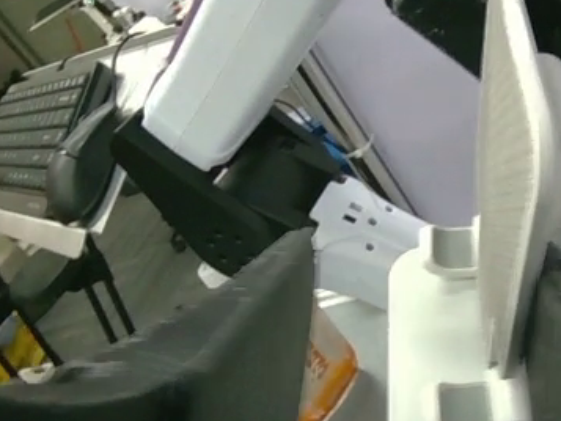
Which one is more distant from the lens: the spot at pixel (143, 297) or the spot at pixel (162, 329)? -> spot at pixel (143, 297)
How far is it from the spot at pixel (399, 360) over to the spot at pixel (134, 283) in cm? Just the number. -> 317.6
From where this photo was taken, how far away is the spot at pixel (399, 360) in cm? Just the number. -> 18.3
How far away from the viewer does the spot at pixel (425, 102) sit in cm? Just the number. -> 69.6
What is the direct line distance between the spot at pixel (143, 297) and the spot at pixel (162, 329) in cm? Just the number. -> 307.4
